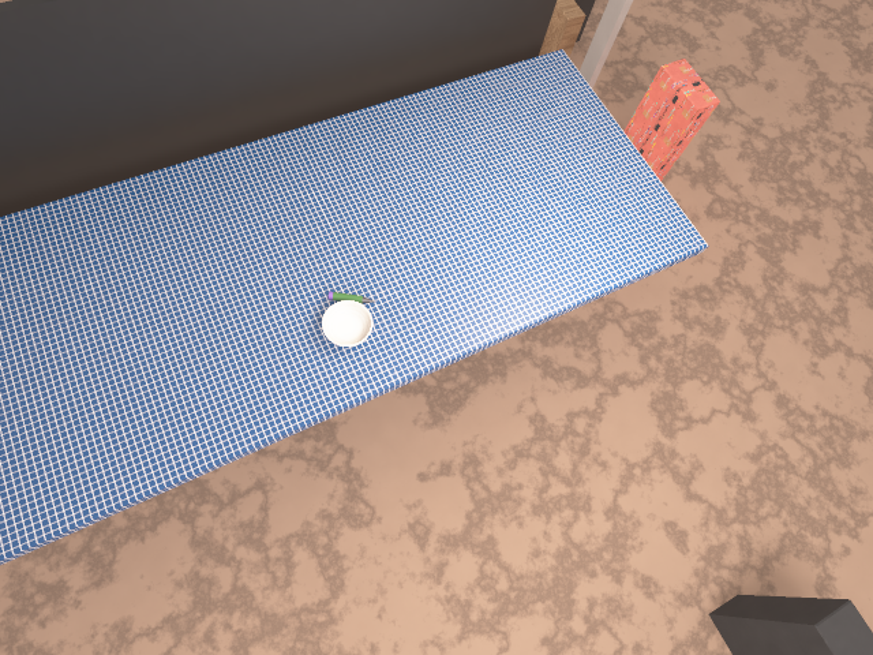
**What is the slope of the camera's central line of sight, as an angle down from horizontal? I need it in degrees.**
About 66°

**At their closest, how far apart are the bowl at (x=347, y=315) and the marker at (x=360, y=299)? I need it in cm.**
About 1.0 cm

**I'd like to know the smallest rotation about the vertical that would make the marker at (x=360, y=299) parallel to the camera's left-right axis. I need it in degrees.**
About 6°

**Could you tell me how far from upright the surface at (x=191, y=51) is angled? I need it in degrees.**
About 0°

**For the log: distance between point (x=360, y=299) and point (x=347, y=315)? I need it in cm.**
About 4.0 cm

